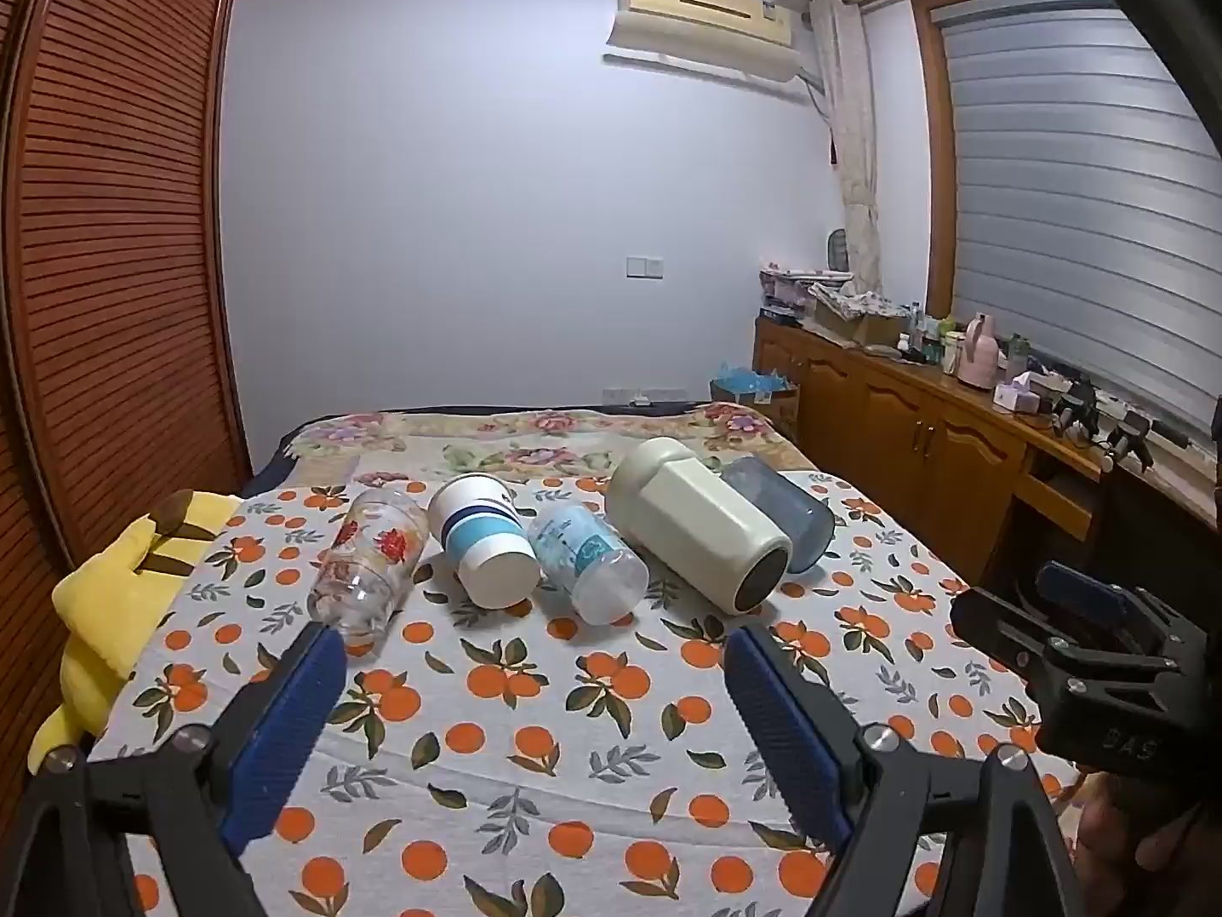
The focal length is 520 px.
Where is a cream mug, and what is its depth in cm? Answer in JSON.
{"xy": [699, 530], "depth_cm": 34.2}
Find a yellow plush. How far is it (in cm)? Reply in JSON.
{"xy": [117, 593], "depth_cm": 42.0}
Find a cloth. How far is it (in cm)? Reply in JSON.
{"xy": [542, 772], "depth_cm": 23.7}
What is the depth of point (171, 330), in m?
0.878
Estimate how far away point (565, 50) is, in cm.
165.7
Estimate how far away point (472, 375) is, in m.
2.250
